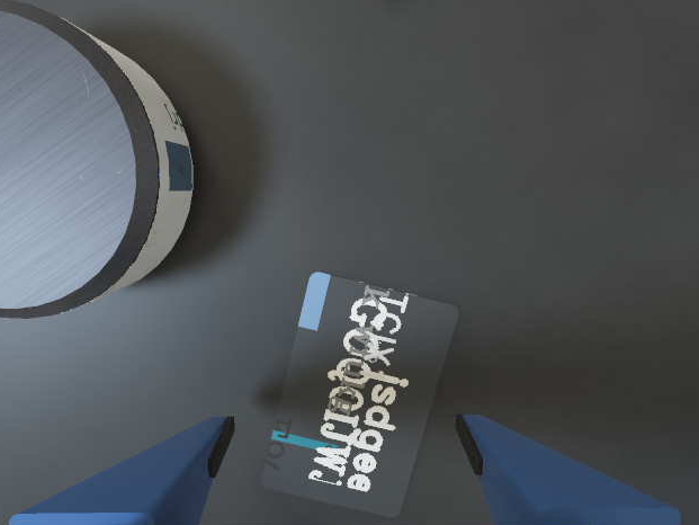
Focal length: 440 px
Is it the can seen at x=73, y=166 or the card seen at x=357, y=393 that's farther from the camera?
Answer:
It's the card.
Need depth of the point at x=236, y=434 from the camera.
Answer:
16.3 centimetres or so.
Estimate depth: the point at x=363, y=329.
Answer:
Roughly 15.5 centimetres.
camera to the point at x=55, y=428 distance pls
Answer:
I'd estimate 16.4 centimetres.
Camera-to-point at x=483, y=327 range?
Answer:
About 15.6 centimetres.
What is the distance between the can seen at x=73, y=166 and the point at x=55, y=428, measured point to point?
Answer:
10.8 centimetres
